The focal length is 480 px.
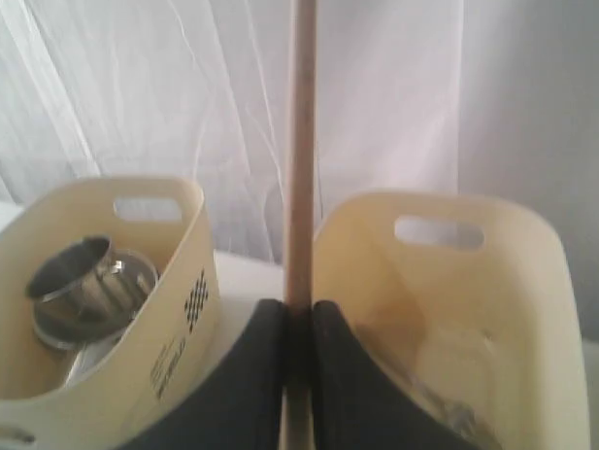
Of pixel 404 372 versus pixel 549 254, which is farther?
pixel 404 372

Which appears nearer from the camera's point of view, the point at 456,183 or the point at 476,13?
the point at 476,13

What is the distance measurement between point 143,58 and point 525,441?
552 millimetres

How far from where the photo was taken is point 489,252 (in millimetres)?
412

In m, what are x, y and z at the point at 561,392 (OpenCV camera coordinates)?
(0.150, 0.096, 0.283)

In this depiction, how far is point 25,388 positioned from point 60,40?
1.423 feet

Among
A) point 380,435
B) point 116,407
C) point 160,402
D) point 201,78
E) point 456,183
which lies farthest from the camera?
point 201,78

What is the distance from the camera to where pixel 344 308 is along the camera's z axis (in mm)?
451

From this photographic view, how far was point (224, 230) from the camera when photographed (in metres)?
0.700

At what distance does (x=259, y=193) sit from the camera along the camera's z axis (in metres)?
0.629

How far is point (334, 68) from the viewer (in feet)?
1.536

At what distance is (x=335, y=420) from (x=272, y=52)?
0.479 m

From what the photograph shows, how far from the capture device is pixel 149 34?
1.823 ft

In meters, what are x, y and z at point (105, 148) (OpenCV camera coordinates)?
(-0.288, -0.114, 0.709)

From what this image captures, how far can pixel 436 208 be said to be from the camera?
412 mm

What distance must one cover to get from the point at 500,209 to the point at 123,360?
307mm

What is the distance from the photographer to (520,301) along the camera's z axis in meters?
0.396

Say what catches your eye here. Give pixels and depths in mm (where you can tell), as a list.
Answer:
- chopstick [300, 138]
- triangle bin [531, 314]: 376 mm
